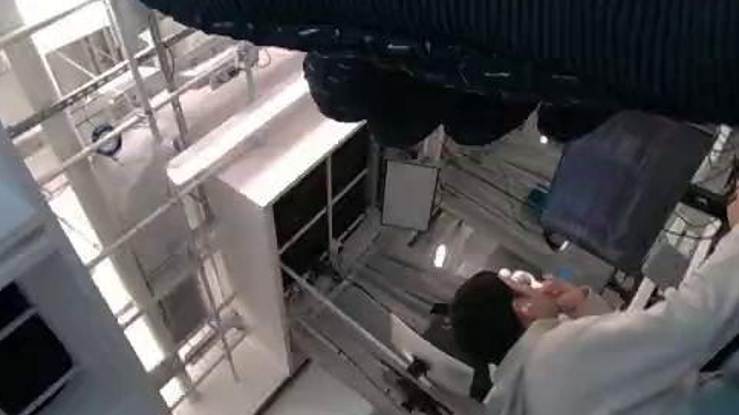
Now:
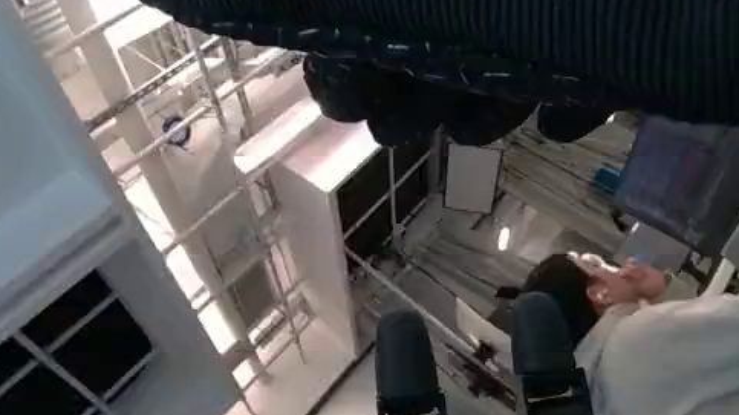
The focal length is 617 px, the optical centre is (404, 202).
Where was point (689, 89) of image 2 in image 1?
on the gripper
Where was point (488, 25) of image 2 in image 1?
on the gripper
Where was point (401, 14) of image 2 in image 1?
on the gripper
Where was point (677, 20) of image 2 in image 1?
on the gripper
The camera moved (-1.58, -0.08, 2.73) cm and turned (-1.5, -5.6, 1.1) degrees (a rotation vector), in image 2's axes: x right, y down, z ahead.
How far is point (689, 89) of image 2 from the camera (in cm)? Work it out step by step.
In image 1: it moves with the camera, so can't triangulate
Estimated depth ≈ 6.2 cm
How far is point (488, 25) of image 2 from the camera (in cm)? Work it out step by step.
In image 1: it moves with the camera, so can't triangulate
Estimated depth ≈ 6.9 cm
